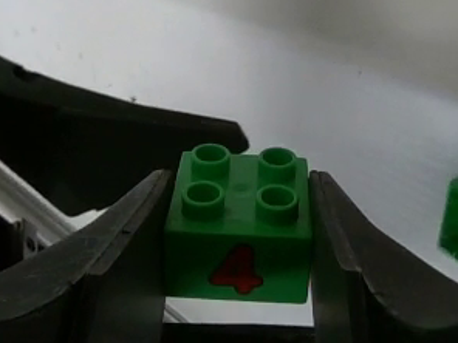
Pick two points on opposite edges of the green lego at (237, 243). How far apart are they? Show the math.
Actual size ~ 3.5 cm
Opposite edges: (235, 298), (242, 155)
Size in the image = sqrt((242 - 235)**2 + (298 - 155)**2) = 143 px
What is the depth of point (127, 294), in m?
0.096
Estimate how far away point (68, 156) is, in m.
0.206
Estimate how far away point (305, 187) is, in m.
0.141
